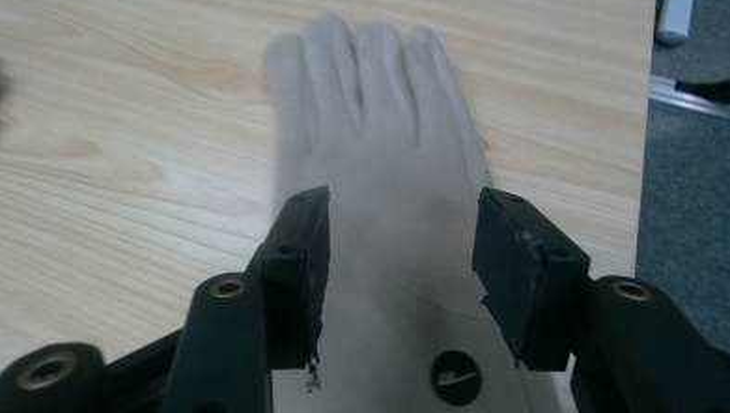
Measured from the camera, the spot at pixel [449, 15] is 22.1 cm away.
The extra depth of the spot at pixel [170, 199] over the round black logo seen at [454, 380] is 4.2 cm.
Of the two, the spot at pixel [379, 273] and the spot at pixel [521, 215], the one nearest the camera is the spot at pixel [521, 215].
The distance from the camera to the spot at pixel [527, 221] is 8.4 cm.
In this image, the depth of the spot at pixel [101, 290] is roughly 14.8 cm.
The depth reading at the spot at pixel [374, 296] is 13.9 cm.
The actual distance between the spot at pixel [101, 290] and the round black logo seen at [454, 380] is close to 12.9 cm.
